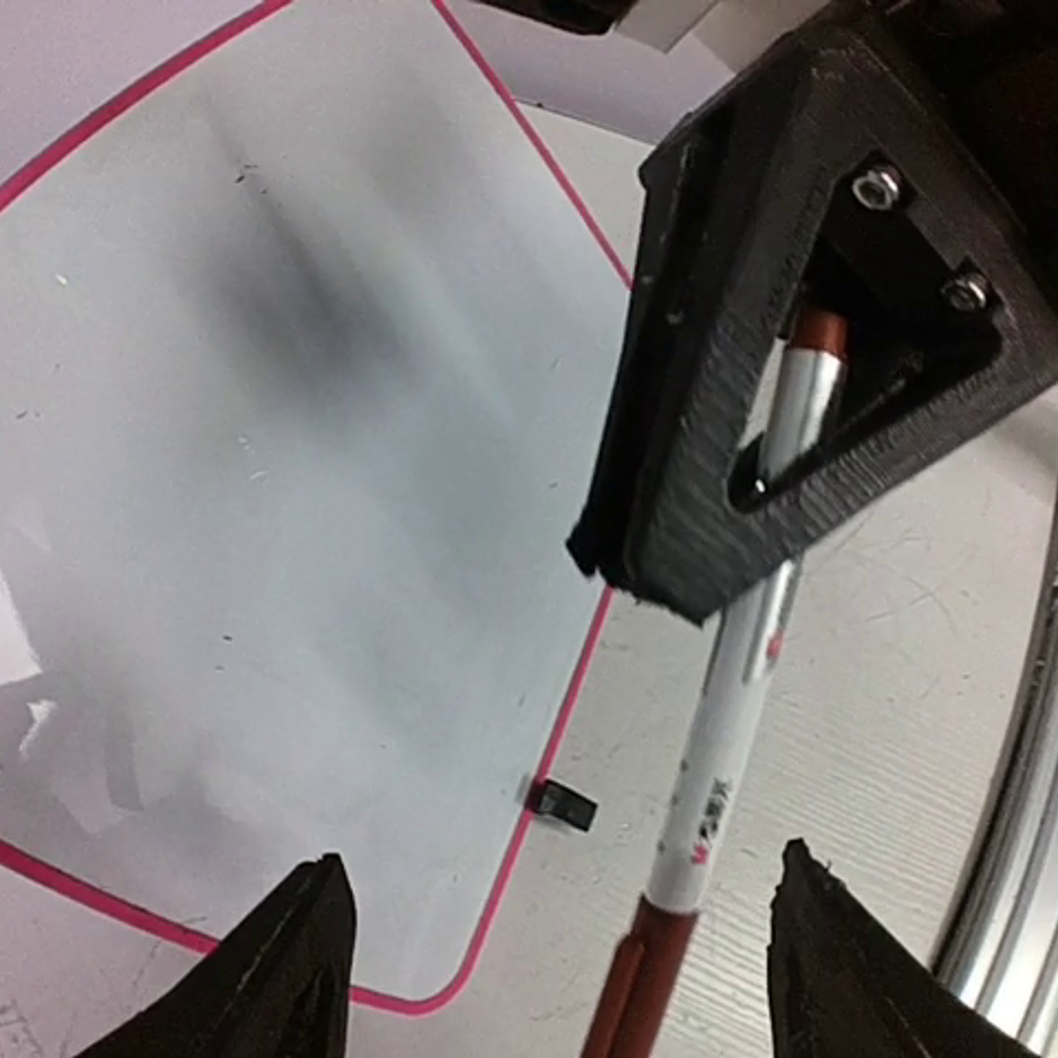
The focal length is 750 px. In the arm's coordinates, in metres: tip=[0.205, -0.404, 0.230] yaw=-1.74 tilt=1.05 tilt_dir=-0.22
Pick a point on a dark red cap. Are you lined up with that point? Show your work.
Dark red cap: pixel (631, 995)
Spot straight below the gripper: (516, 945)
Gap right in the picture ≈ 0.013 m
Gap up in the picture ≈ -0.015 m
Picture right, in the arm's axes = (cos(yaw), sin(yaw)) = (cos(-1.74), sin(-1.74)) = (-0.168, -0.986)
Picture up, in the arm's axes = (-sin(yaw), cos(yaw)) = (0.986, -0.168)
Move = gap right × picture right + gap up × picture up = 0.013 × (-0.168, -0.986) + (-0.015) × (0.986, -0.168) = (-0.017, -0.010) m
Goal = tip + move = (0.205, -0.404) + (-0.017, -0.010) = (0.188, -0.414) m
Distance to move = √((-0.017)² + (-0.010)²) = 0.01972 m
Lined up (within 0.02 m)? 0.01972 < 0.02, so yes
